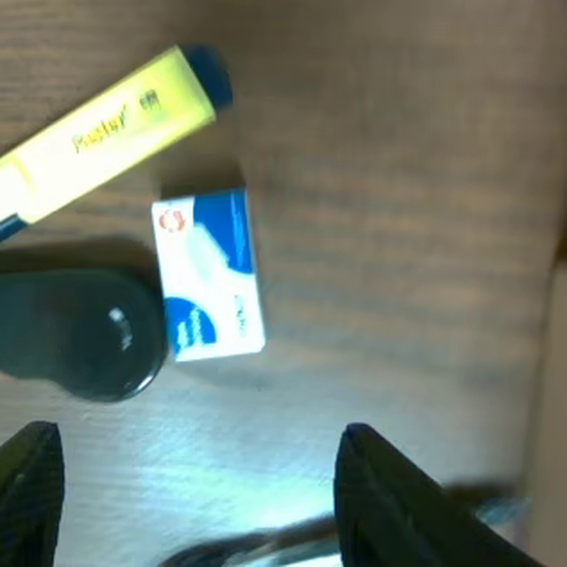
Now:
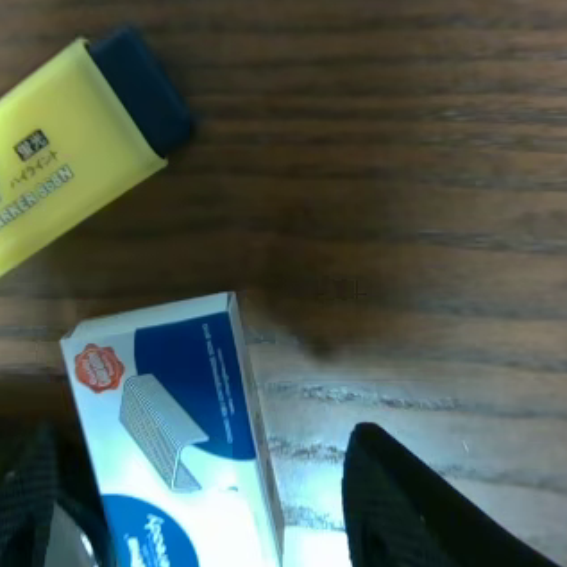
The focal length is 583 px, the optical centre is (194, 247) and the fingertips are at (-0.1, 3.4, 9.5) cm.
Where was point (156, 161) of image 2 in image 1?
[212, 115]
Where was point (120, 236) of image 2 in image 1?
[183, 159]
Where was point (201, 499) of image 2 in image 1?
[223, 295]
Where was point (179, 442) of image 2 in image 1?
[214, 261]
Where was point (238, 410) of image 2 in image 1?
[246, 246]
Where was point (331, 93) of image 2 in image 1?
[304, 88]
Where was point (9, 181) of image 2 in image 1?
[134, 118]
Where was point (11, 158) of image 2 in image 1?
[136, 105]
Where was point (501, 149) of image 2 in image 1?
[392, 122]
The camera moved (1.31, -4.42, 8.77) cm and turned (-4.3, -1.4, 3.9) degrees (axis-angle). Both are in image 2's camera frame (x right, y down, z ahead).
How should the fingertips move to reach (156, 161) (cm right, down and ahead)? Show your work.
Same point in image 1: (212, 115)
Lens distortion: small
With the camera's turn undone = (212, 115) rotated by (4.3, 1.4, -3.9) degrees = (216, 67)
Parallax in y = 67 - 161 = -94 px
Pixels from centre = 67 - 247 = -180 px
Depth = (focal length × move down - pixels from centre × move ahead) / parallax = (583 × (-4.42) - (-180) × 8.77) / (-94) = (-2576.86 - (-1578.6)) / (-94) = -998.26 / (-94) = 10.6 cm
Right of the camera = (x - centre x) × depth / focal length = (156 - 194) × 10.6 / 583 = -0.7 cm
Down from the camera = (y - centre y) × depth / focal length = (161 - 247) × 10.6 / 583 = -1.6 cm
From the fingertips = (right, down, depth) - fingertips = (-0.7, -1.6, 10.6) - (-0.1, 3.4, 9.5) = (-0.6, -5.0, 1.1) cm
Is that point where the fingertips would close? no
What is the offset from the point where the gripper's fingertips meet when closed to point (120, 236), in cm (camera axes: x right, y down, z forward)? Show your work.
Same point in image 1: (183, 159)
Lens distortion: small
With the camera's turn undone = (183, 159) rotated by (4.3, 1.4, -3.9) degrees = (190, 114)
Parallax in y = 114 - 236 = -122 px
Pixels from centre = 114 - 247 = -133 px
Depth = (focal length × move down - pixels from centre × move ahead) / parallax = (583 × (-4.42) - (-133) × 8.77) / (-122) = (-2576.86 - (-1166.41)) / (-122) = -1410.45 / (-122) = 11.6 cm
Right of the camera = (x - centre x) × depth / focal length = (120 - 194) × 11.6 / 583 = -1.5 cm
Down from the camera = (y - centre y) × depth / focal length = (236 - 247) × 11.6 / 583 = -0.2 cm
From the fingertips = (right, down, depth) - fingertips = (-1.5, -0.2, 11.6) - (-0.1, 3.4, 9.5) = (-1.4, -3.6, 2.1) cm
Is that point where the fingertips would close? no
